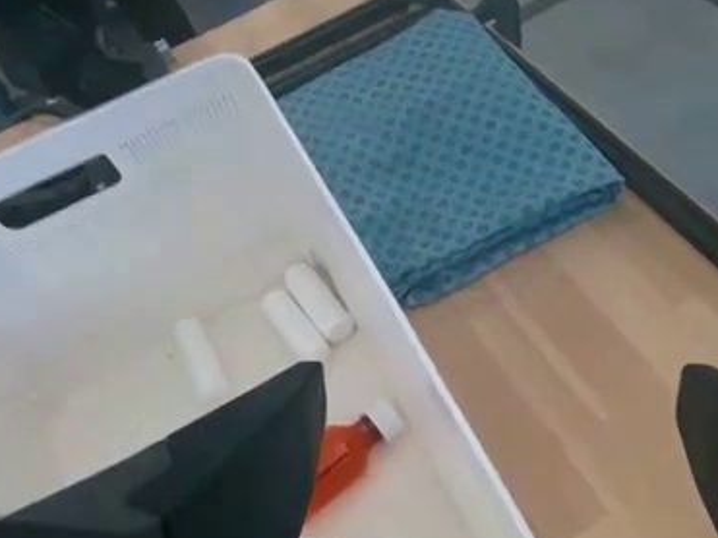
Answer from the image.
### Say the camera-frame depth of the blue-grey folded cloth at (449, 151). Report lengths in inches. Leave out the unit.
22

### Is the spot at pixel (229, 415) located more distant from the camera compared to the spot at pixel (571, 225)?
No.

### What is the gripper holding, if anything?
The gripper doesn't appear to be holding anything.

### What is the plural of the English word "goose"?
The plural of "goose" is "geese".

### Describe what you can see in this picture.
A white plastic bin holding three white cylinders and an orange-red bottle with a white cap sits on a wooden surface beside a folded blue cloth with a dotted pattern, with dark gripper fingers in the foreground.

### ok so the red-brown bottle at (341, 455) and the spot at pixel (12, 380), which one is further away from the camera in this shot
spot at pixel (12, 380)

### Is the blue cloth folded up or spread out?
The blue cloth is folded up.

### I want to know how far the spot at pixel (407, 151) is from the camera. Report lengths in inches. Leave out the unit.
23

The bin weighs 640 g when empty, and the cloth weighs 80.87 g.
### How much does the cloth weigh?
The cloth weighs 80.87 g.

